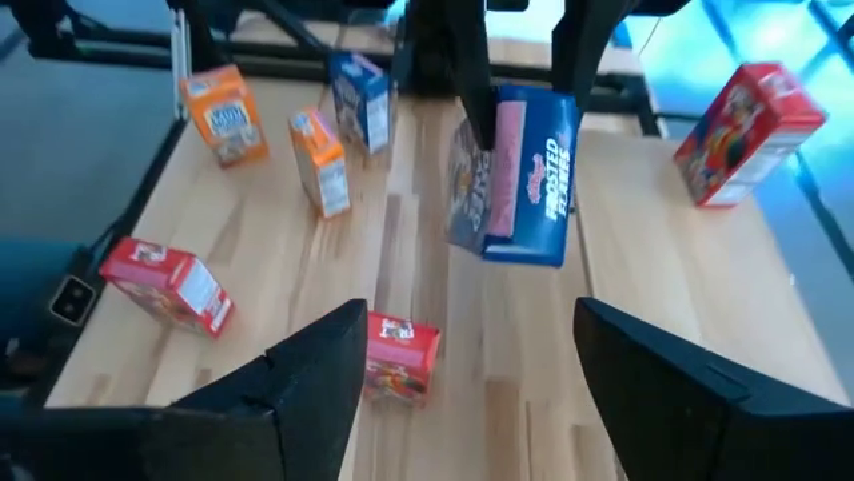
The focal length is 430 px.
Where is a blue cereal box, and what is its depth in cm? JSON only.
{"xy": [360, 79], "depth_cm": 55.4}
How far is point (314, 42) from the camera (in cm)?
67.1
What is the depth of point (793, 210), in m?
1.813
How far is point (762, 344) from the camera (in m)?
0.367
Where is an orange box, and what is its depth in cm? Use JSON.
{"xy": [215, 91], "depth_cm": 52.4}
